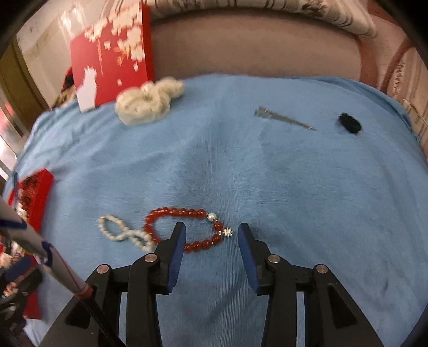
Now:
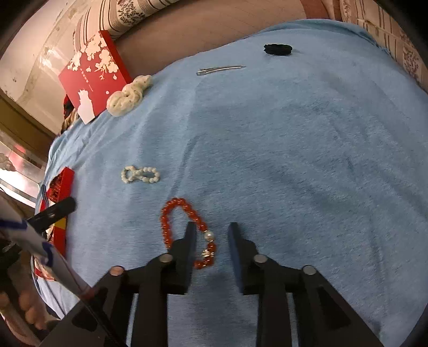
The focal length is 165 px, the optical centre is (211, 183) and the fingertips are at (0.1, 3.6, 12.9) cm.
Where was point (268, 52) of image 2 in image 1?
[342, 125]
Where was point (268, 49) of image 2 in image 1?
[344, 122]
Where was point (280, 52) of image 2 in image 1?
[352, 129]
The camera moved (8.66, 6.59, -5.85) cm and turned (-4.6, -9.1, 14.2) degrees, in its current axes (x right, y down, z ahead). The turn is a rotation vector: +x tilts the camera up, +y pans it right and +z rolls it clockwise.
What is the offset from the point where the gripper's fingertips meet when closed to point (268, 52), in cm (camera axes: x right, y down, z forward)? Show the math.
Same point in image 1: (342, 125)
Lens distortion: too large to triangulate
Depth: about 18.3 cm
Right of the camera: about 9.0 cm
Down from the camera: about -20.5 cm
Offset = (right, down, depth) - fingertips = (9.0, -20.5, 18.3) - (0.1, 3.6, 12.9) = (8.9, -24.1, 5.4) cm
Is that point where the fingertips would close? no
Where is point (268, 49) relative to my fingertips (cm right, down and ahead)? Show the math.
Same point in image 1: (344, 122)
Lens distortion: too large to triangulate
Depth: about 18.0 cm
Right of the camera: about 9.0 cm
Down from the camera: about -21.0 cm
Offset = (right, down, depth) - fingertips = (9.0, -21.0, 18.0) - (0.1, 3.6, 12.9) = (8.9, -24.6, 5.1) cm
Is that point where the fingertips would close? no
